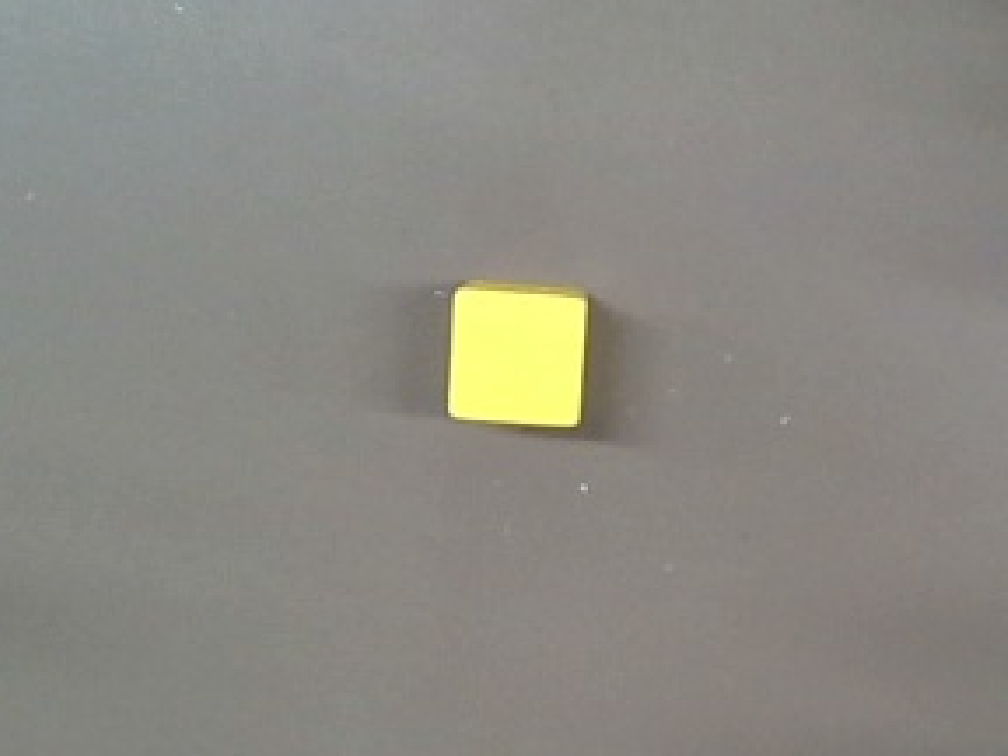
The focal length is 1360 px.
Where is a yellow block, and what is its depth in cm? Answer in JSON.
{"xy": [516, 334], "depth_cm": 50.8}
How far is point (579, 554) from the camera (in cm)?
57.4
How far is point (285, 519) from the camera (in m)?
0.567
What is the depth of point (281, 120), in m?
0.542
